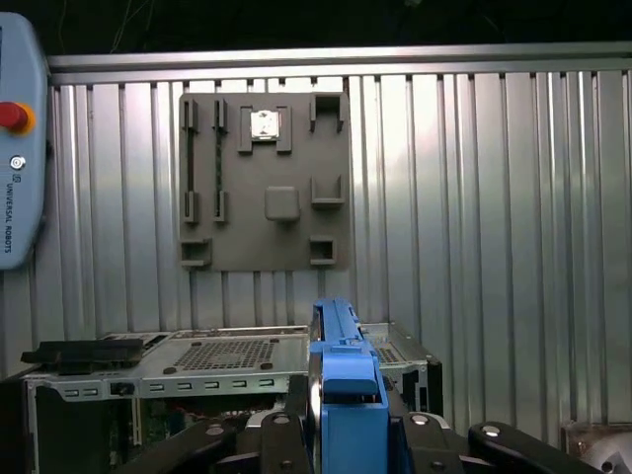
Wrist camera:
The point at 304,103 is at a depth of 47 cm.
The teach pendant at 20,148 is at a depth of 44 cm.
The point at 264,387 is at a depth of 31 cm.
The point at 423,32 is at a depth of 131 cm.
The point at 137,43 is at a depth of 130 cm.
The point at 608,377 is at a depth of 49 cm.
